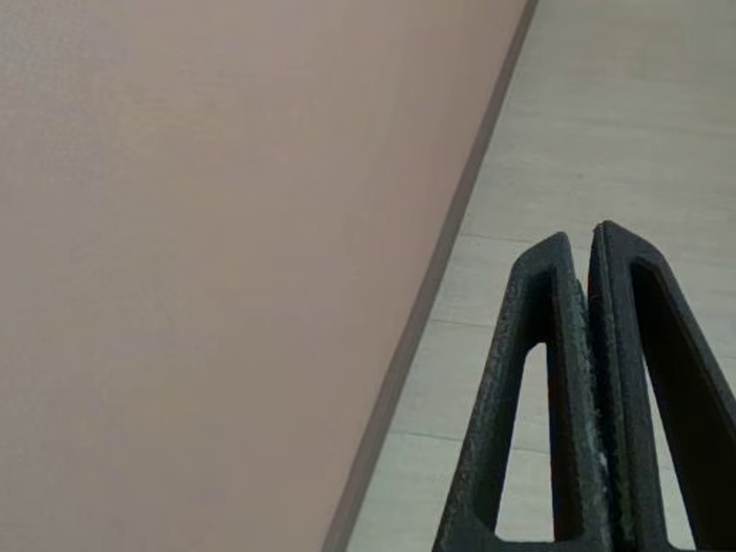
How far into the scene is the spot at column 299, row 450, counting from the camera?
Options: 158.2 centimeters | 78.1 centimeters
78.1 centimeters
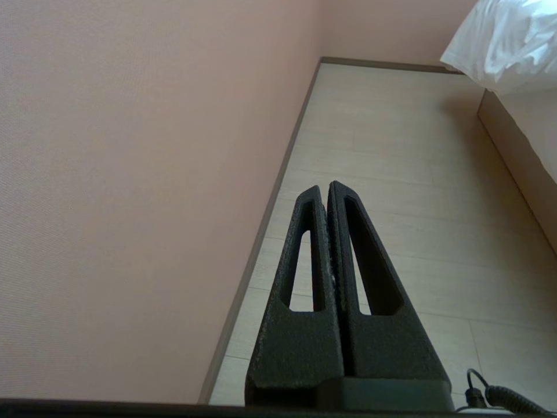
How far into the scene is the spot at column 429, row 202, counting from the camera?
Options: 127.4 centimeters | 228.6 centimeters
127.4 centimeters
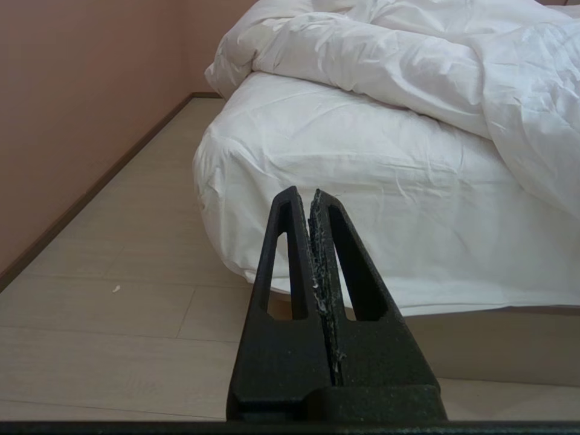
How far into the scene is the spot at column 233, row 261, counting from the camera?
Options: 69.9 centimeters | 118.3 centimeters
69.9 centimeters
